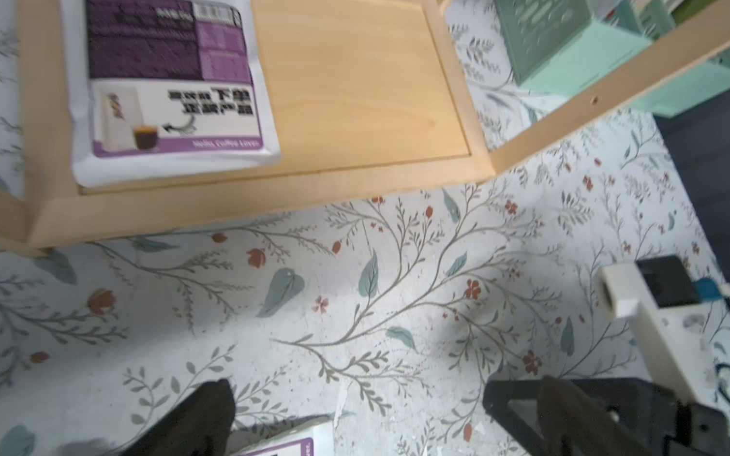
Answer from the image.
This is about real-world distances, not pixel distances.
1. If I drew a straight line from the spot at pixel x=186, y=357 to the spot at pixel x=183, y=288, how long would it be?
3.5 centimetres
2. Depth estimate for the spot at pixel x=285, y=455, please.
18.7 centimetres
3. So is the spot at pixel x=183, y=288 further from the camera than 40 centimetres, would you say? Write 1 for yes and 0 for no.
0
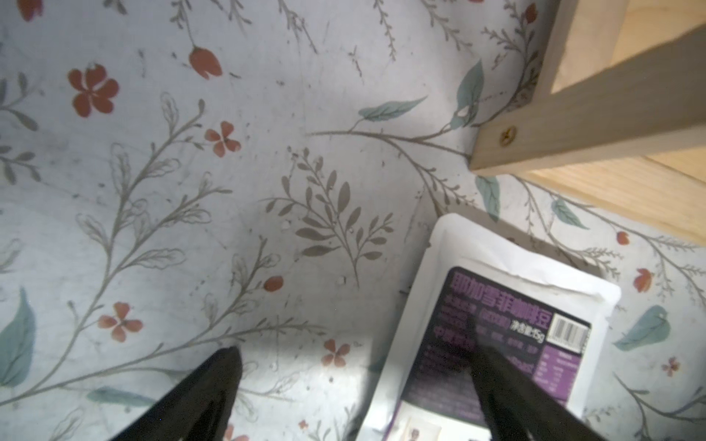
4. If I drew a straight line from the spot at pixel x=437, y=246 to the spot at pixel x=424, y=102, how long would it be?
5.7 centimetres
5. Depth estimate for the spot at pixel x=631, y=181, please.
9.1 centimetres
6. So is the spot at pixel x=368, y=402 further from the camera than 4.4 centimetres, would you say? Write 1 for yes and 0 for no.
1
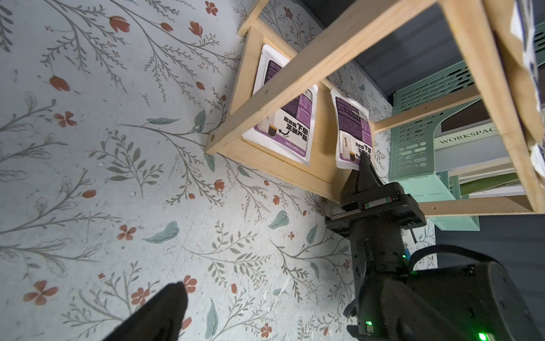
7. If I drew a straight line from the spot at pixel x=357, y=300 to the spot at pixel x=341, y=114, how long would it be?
22.0 centimetres
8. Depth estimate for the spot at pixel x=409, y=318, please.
7.3 centimetres
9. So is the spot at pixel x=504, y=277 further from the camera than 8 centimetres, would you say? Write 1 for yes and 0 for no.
1
